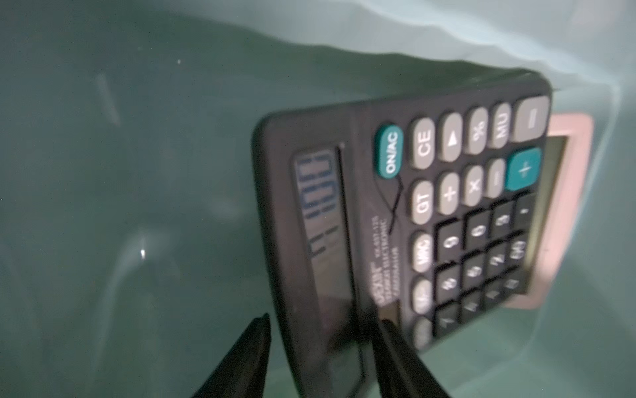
Which is closer to the end-of-arm tool, the black calculator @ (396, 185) or the light teal storage box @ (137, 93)?
(A) the light teal storage box (B) the black calculator
-> (B) the black calculator
